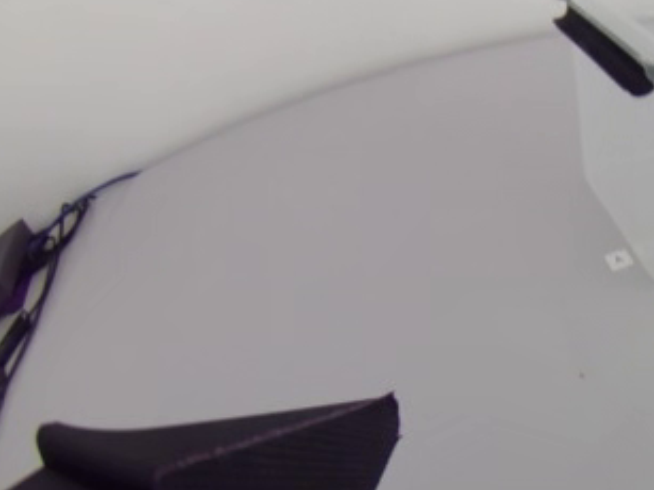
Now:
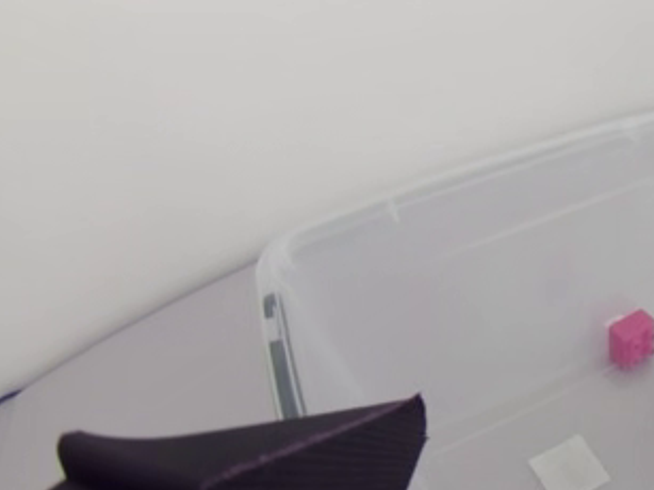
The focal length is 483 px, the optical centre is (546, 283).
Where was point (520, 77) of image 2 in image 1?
out of view
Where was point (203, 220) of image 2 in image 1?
[386, 22]
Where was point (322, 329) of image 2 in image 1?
hidden
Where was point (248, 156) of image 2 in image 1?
out of view
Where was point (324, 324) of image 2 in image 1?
hidden
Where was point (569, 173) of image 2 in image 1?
out of view
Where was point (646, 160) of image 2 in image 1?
out of view
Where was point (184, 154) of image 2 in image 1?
out of view
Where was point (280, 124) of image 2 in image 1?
out of view
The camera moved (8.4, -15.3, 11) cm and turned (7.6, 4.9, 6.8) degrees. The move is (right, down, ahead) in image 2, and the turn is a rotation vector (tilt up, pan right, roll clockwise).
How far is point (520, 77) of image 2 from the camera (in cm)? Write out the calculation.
Match in image 1: out of view, so can't triangulate
Depth ~ 51.5 cm
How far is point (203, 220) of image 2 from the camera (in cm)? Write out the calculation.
Match in image 1: (386, 22)
Lens distortion: too large to triangulate
Depth ~ 39.8 cm
